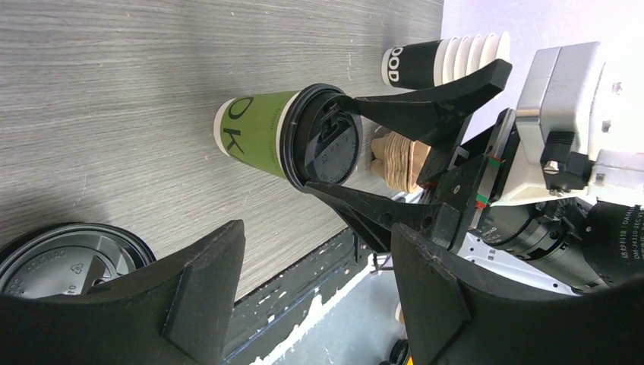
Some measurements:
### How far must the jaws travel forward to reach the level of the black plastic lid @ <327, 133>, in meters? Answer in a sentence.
Moving straight along its axis, the tool tip reaches the level of the black plastic lid @ <327, 133> after 0.11 m.

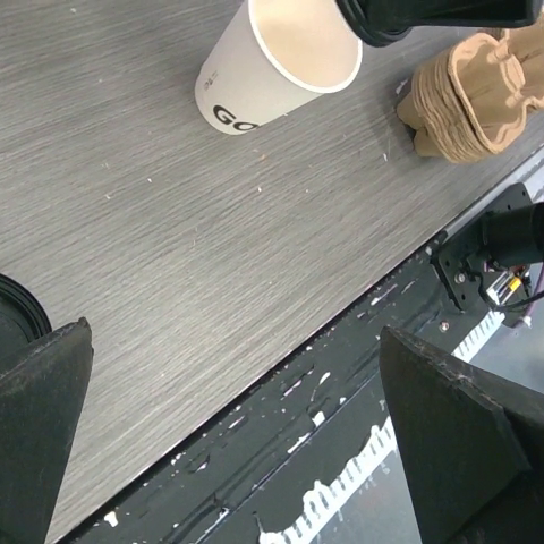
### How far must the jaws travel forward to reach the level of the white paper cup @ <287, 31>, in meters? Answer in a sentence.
Moving straight along its axis, the tool tip reaches the level of the white paper cup @ <287, 31> after 0.24 m.

